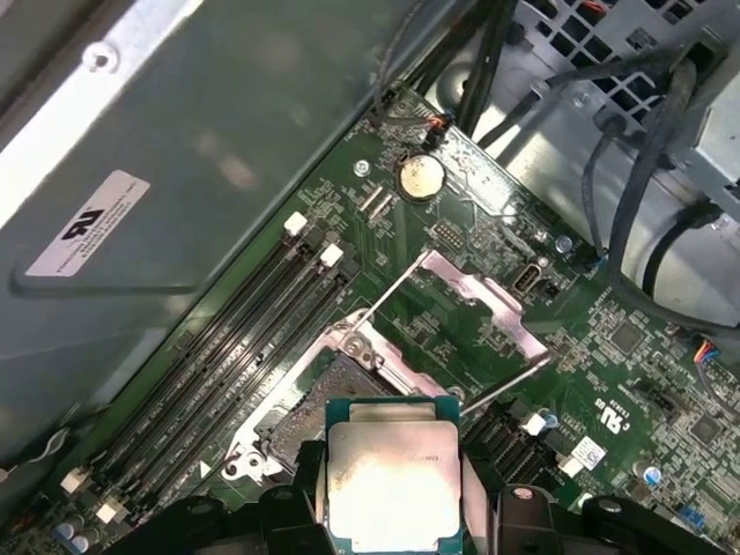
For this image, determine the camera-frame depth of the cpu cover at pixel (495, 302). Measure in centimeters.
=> Its depth is about 21.3 centimeters.
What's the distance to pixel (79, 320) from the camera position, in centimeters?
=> About 13.3 centimeters.
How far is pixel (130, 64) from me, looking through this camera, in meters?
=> I'd say 0.065 meters.
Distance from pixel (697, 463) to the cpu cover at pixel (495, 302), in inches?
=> Close to 4.9 inches.
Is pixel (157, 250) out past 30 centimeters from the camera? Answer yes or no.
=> no
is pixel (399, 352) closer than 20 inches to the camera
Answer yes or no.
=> yes
